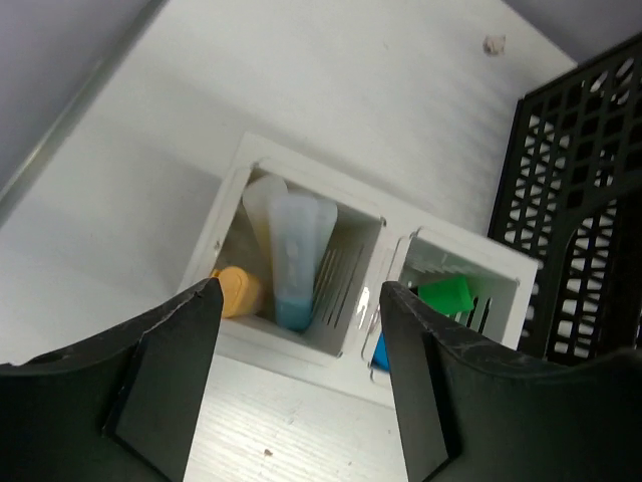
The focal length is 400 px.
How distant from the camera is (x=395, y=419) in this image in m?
0.342

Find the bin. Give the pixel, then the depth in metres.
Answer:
[301,350], 0.193 metres

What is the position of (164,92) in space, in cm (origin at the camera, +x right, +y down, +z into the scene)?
(-11.9, -12.1, 31.2)

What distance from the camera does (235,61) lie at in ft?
1.081

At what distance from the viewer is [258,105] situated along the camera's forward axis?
0.332 metres

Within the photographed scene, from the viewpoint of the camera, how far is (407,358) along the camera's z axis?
0.345 feet

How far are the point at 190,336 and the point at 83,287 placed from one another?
0.216 meters

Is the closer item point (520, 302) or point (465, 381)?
point (465, 381)

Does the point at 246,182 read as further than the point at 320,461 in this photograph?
No

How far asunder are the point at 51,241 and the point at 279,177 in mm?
197

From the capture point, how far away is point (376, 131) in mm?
359

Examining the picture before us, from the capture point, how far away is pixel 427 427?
86 millimetres

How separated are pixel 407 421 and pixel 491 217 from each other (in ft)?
1.065

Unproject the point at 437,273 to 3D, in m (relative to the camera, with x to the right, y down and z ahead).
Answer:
(0.084, 0.019, 0.265)

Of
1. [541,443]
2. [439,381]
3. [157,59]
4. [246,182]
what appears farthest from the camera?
[157,59]

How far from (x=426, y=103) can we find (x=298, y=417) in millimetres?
305

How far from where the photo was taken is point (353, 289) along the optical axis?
0.685ft

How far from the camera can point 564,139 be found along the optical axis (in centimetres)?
33.8

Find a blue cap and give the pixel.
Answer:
[294, 255]
